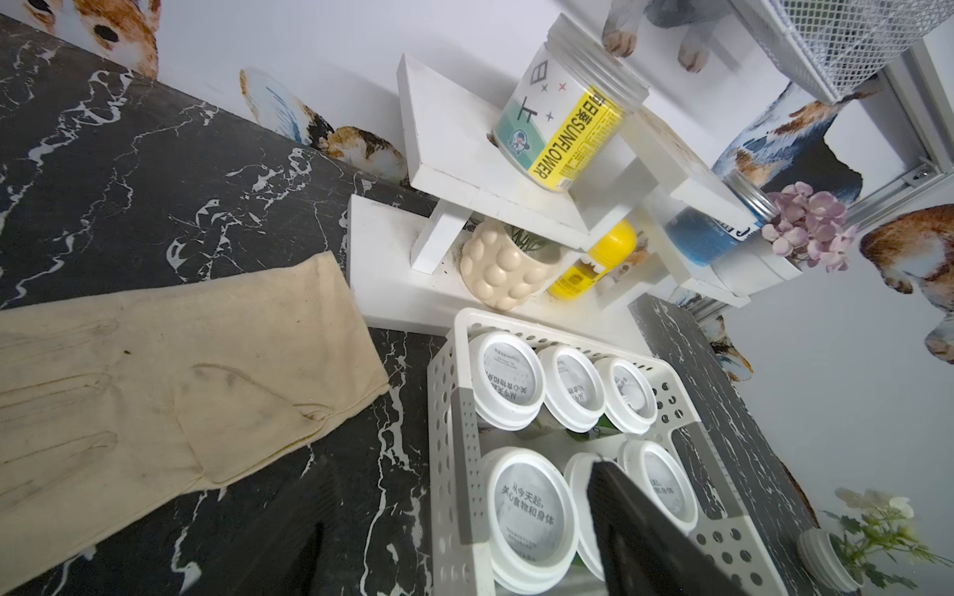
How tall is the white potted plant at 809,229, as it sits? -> 27.1 cm
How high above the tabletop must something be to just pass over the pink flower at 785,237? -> 24.2 cm
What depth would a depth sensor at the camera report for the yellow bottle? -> 44.4 cm
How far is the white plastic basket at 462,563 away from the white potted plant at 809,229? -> 43.3 cm
